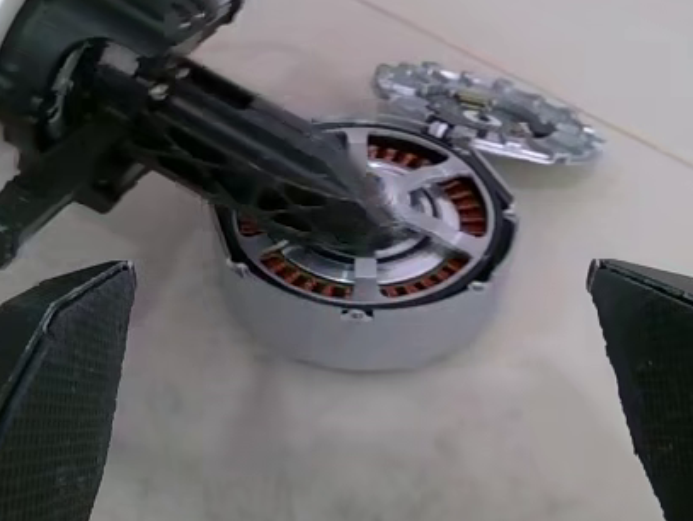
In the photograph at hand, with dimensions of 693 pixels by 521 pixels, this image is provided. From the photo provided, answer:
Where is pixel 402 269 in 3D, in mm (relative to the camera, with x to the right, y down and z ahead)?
(16, 3, 190)

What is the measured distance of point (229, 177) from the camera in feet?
0.56

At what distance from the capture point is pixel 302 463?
0.17m

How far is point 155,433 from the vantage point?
0.570ft

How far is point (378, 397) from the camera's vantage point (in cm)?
18.5

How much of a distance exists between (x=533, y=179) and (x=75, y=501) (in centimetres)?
21.4

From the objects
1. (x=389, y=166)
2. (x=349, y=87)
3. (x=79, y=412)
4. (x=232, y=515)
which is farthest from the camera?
(x=349, y=87)

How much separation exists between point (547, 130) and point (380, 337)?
0.12 m

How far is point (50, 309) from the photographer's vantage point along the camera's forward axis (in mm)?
74

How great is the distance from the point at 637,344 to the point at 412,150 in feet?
0.47

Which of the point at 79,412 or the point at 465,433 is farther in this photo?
the point at 465,433

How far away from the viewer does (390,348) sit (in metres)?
0.18

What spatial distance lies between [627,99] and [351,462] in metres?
0.22

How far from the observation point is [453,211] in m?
0.21

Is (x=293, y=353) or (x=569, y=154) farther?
(x=569, y=154)

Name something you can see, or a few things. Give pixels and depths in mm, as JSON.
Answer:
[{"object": "small flat round lid", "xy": [489, 108], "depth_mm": 261}, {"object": "motor housing", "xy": [363, 283], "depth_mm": 183}]

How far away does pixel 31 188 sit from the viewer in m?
0.14

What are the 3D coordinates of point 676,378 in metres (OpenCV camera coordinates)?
(0.039, 0.014, 0.082)
